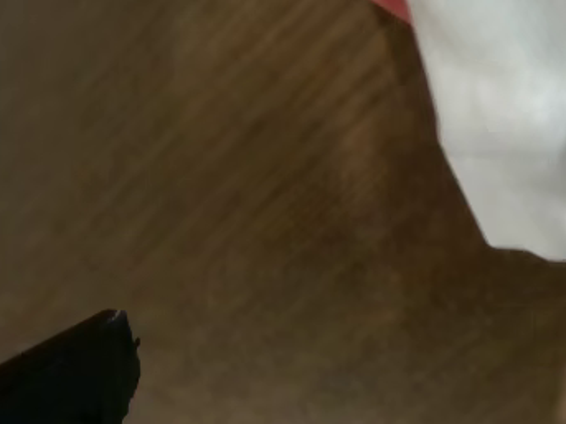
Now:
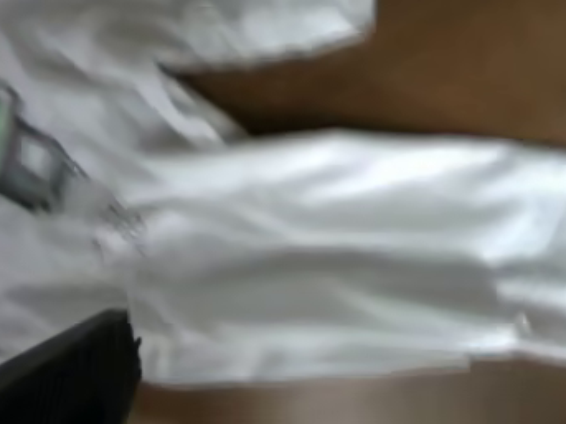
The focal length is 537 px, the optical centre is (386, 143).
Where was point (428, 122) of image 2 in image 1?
out of view
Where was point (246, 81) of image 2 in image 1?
out of view
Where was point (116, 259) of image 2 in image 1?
out of view
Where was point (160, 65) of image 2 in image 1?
out of view
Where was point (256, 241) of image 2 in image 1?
out of view
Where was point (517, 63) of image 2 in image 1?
out of view
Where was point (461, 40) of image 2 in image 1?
out of view
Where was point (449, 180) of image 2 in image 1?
out of view
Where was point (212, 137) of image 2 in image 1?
out of view
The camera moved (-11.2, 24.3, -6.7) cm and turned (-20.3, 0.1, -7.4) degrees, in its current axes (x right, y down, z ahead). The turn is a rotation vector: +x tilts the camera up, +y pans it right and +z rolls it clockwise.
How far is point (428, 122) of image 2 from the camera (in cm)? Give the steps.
In image 1: out of view, so can't triangulate
Depth ~ 30.1 cm
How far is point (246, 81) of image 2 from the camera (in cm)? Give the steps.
In image 1: out of view, so can't triangulate
Depth ~ 31.7 cm
